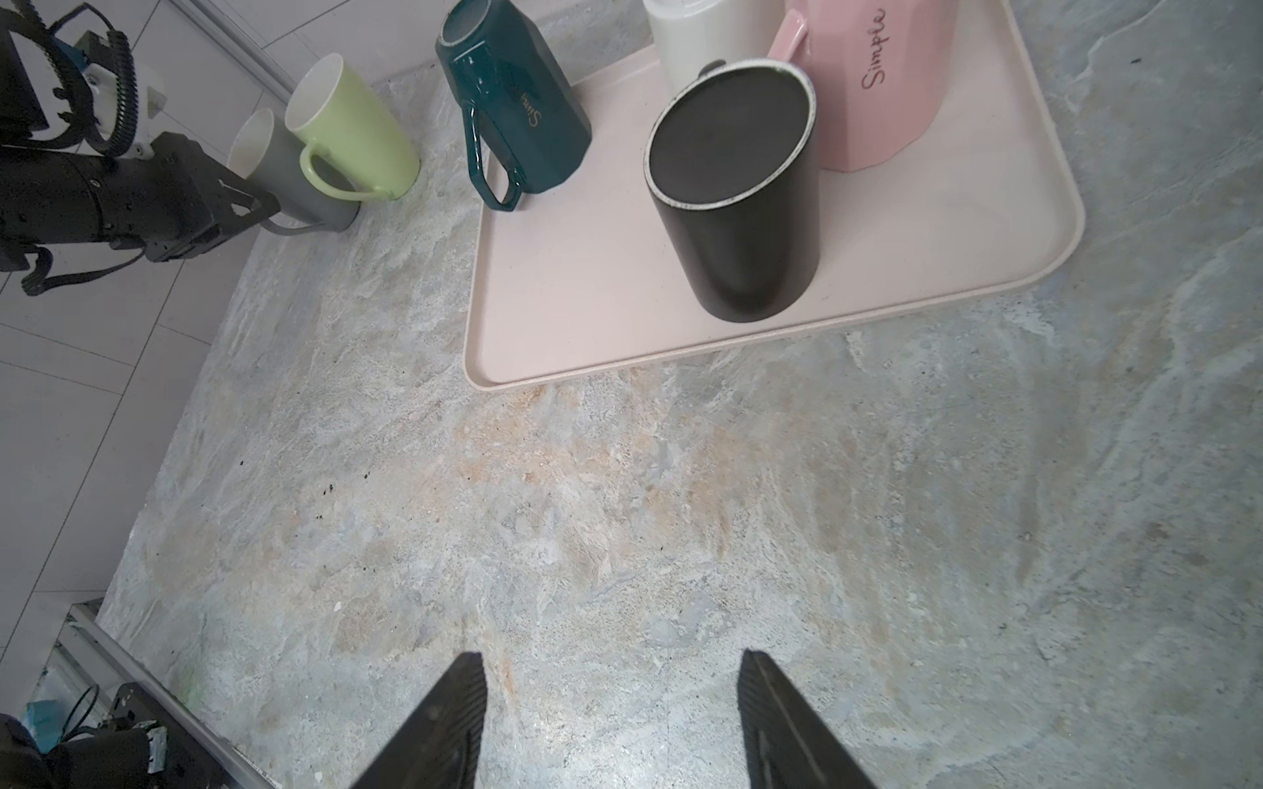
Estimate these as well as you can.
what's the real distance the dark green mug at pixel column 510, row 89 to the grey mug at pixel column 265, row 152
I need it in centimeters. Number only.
30.9
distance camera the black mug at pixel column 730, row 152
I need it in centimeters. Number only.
21.0
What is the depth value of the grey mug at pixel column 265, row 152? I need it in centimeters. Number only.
45.6
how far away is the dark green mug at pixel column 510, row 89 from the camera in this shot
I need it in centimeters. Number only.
33.1
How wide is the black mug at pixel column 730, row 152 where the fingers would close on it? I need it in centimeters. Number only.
8.0
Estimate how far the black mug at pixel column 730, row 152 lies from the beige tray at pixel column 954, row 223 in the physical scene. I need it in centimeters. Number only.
14.4
